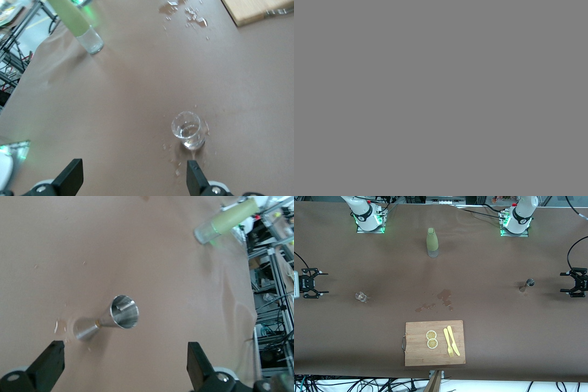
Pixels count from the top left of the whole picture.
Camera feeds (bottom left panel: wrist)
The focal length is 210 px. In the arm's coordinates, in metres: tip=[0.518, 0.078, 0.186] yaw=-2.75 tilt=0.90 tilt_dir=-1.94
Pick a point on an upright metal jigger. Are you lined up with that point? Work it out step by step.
Upright metal jigger: pixel (109, 324)
Where the gripper would land if lowered vertically: (41, 363)
Offset right in the image: about 0.056 m
Offset up in the image: about 0.048 m
Image right, in the arm's axes = (cos(yaw), sin(yaw)) = (cos(-2.75), sin(-2.75)) = (-0.924, -0.382)
Image up, in the arm's axes = (-sin(yaw), cos(yaw)) = (0.382, -0.924)
Move = offset right * image right + offset up * image up = 0.056 * (-0.924, -0.382) + 0.048 * (0.382, -0.924) = (-0.033, -0.066) m
Goal = tip + move = (0.518, 0.078) + (-0.033, -0.066) = (0.485, 0.012) m
Distance to move = sqrt((-0.033)^2 + (-0.066)^2) = 0.074 m
Lined up (within 0.02 m)? 0.074 >= 0.02, so no
